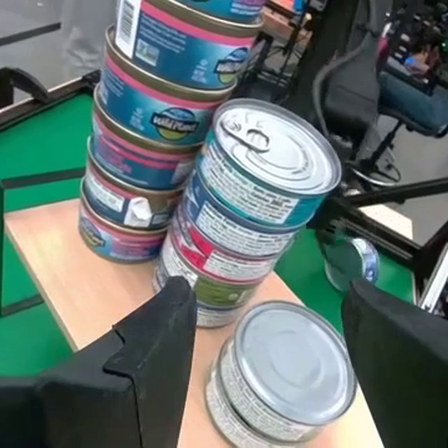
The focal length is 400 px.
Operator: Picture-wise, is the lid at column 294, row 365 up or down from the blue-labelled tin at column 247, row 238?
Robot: down
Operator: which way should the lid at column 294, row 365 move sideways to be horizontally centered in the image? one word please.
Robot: left
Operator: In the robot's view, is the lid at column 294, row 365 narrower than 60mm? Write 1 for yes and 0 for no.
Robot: 0
